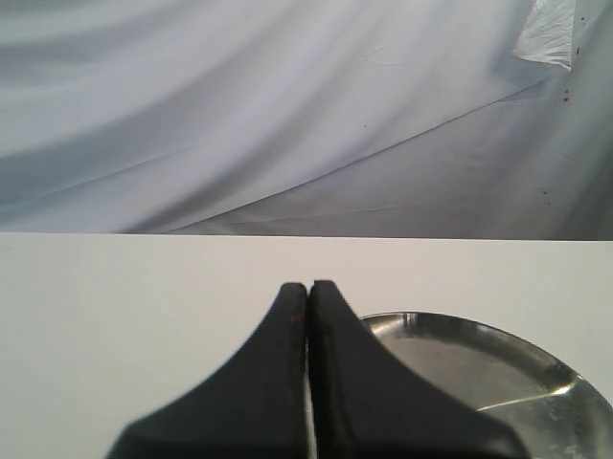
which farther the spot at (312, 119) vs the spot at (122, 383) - the spot at (312, 119)
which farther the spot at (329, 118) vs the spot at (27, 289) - the spot at (329, 118)
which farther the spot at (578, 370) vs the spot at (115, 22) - the spot at (115, 22)
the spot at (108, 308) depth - 497 mm
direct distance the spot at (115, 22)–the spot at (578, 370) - 950 mm
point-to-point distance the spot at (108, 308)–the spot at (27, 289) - 104 mm
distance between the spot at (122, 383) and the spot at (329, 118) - 788 mm
